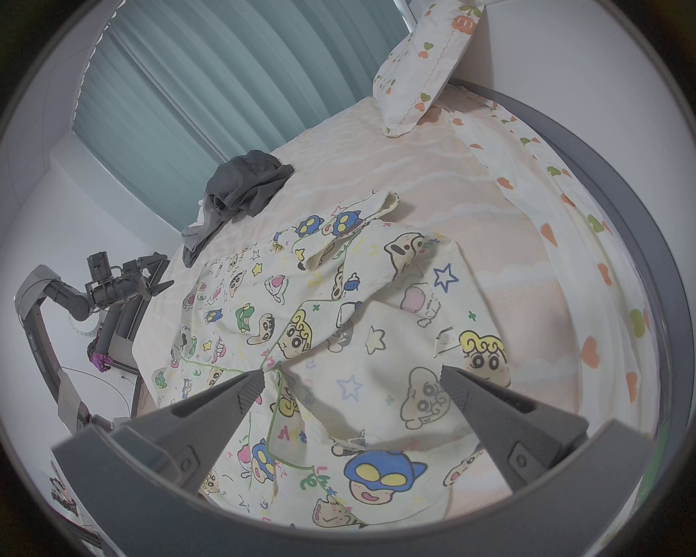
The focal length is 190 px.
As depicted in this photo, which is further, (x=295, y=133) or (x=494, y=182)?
(x=295, y=133)

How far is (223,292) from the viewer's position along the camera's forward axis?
0.326 m

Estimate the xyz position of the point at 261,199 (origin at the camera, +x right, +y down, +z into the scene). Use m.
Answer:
(-0.230, -0.211, 0.457)

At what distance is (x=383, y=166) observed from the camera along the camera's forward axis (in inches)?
11.47

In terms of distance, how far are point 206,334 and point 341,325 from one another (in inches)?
11.53

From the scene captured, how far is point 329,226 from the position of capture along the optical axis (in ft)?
0.752

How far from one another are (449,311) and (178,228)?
10.352 feet

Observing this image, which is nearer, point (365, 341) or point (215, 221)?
point (365, 341)

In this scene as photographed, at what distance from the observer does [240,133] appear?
1130mm

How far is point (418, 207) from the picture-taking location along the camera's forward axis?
8.18 inches

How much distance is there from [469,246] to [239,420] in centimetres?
20.6

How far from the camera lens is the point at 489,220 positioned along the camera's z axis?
0.154m

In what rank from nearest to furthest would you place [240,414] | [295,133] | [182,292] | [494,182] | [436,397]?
[240,414] < [436,397] < [494,182] < [182,292] < [295,133]

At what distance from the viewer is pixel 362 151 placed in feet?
1.201

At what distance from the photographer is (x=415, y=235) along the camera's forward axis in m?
0.156

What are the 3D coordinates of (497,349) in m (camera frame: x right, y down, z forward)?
(0.104, 0.048, 0.103)

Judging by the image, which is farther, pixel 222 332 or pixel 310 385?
pixel 222 332

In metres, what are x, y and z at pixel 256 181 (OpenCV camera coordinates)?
(-0.240, -0.256, 0.431)

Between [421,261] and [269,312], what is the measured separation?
18.8 centimetres

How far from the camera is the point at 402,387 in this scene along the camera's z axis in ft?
0.408

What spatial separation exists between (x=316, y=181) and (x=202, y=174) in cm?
186.0

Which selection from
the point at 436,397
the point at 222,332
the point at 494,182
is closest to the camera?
the point at 436,397

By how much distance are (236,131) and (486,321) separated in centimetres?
183.0
